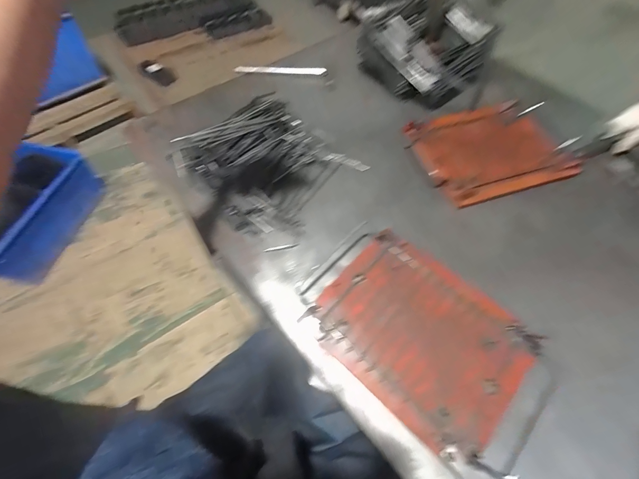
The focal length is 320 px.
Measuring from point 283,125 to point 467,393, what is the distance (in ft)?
2.006

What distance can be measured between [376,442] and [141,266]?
1268 millimetres

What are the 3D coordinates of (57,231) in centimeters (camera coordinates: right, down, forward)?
(-113.9, -3.3, 141.0)

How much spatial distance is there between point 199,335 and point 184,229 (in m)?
0.510

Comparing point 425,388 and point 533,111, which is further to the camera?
point 533,111

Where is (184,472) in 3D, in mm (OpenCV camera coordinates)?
(-103, 179, 248)

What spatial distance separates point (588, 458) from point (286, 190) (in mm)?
624

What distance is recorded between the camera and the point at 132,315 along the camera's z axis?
1231 mm

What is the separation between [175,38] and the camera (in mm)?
2082

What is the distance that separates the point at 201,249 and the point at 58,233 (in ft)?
2.047

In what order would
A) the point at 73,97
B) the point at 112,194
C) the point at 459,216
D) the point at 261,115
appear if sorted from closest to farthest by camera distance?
the point at 459,216 < the point at 261,115 < the point at 112,194 < the point at 73,97

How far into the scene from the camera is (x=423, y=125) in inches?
29.23

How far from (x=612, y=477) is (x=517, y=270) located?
314 millimetres

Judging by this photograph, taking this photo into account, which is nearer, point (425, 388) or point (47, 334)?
point (425, 388)

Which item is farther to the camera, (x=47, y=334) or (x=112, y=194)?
(x=112, y=194)

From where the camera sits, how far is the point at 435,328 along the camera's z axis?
0.506 meters

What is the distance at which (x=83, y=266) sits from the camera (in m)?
1.368

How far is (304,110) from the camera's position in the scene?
841mm

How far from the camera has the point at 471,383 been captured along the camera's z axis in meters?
0.462

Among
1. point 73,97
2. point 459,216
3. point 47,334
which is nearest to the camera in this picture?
point 459,216

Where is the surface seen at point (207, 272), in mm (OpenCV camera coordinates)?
(-467, 137, 1346)

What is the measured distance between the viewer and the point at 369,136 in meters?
0.728

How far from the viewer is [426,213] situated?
2.106 feet
